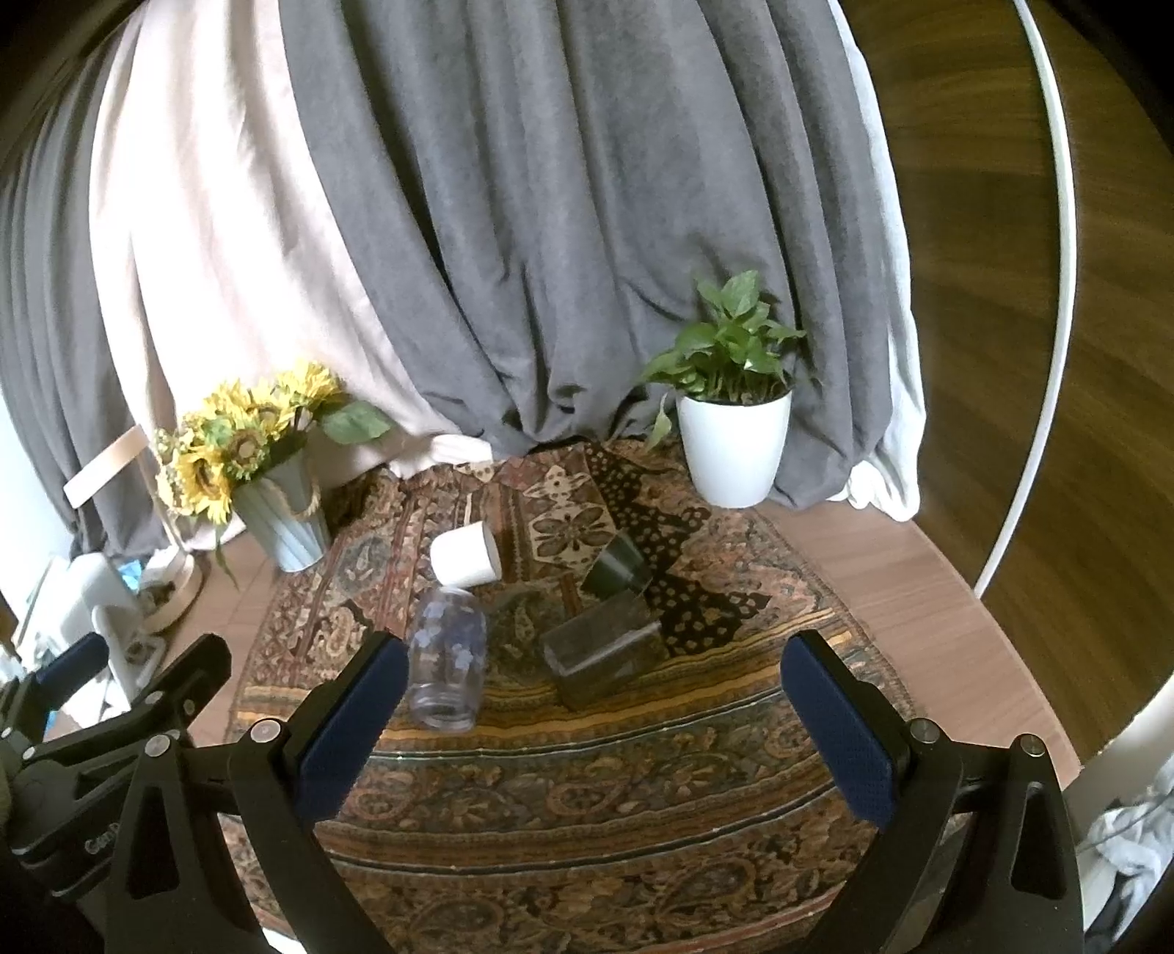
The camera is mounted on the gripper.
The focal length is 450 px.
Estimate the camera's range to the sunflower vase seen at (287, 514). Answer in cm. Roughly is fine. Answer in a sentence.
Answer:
The depth of the sunflower vase seen at (287, 514) is 50 centimetres.
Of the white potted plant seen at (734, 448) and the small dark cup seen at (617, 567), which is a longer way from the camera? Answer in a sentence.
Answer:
Given the white potted plant seen at (734, 448) and the small dark cup seen at (617, 567), the farther one from the lens is the white potted plant.
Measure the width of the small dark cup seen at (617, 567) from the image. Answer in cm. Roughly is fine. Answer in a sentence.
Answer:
A grasp on the small dark cup seen at (617, 567) requires a jaw opening of about 6 centimetres.
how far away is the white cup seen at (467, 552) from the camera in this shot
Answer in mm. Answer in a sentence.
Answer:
The white cup seen at (467, 552) appears at a camera distance of 459 millimetres.
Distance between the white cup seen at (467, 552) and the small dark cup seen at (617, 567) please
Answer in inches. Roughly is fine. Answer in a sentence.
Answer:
The distance from the white cup seen at (467, 552) to the small dark cup seen at (617, 567) is 6 inches.
